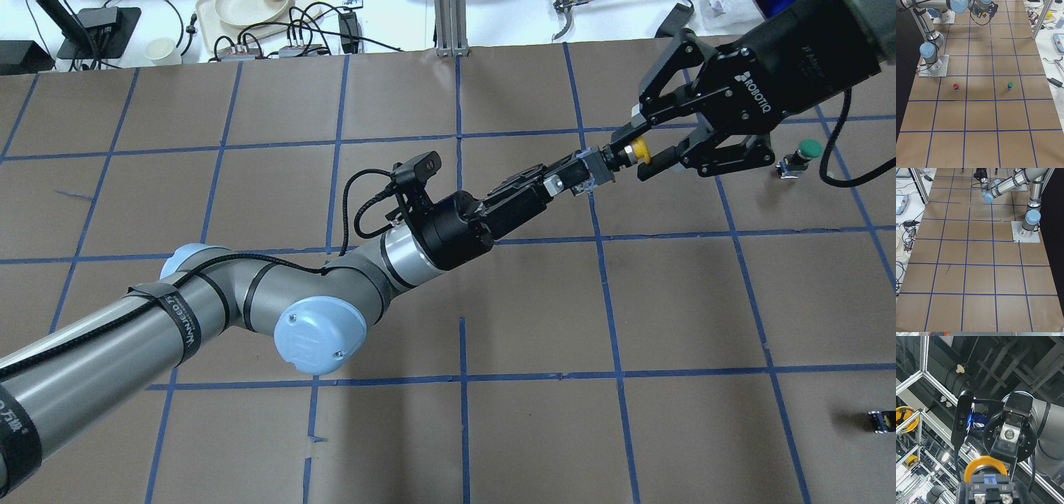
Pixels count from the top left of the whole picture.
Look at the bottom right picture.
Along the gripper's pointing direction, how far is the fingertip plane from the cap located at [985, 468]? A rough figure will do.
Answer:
~0.03 m
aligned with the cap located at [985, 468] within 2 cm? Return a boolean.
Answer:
true
